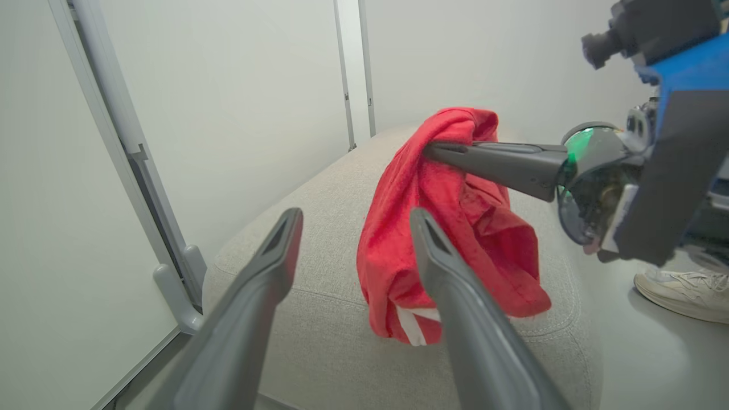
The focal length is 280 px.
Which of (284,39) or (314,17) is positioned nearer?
(284,39)

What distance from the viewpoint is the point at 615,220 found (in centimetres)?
11.1

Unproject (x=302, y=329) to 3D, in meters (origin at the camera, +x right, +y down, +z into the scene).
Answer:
(-0.079, 0.169, 0.352)

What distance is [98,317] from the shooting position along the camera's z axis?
1.653 feet

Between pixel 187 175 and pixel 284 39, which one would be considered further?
pixel 284 39

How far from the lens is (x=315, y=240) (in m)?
0.42

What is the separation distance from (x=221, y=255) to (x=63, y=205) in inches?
11.46

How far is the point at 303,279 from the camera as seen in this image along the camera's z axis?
1.214 ft

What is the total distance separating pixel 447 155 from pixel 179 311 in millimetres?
758

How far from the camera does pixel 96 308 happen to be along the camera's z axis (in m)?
0.50

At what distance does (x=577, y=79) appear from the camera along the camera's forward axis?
3.136 feet

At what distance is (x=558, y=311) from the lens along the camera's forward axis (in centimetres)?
28.3

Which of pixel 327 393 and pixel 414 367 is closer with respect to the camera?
pixel 414 367

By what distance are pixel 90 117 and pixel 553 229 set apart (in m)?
0.80

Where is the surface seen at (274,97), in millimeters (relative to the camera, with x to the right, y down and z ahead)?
(-304, -336, 937)

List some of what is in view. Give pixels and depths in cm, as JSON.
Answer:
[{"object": "seat", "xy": [330, 267], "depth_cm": 37.0}]

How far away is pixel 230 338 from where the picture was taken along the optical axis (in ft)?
0.20

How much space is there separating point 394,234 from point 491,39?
1.14 metres
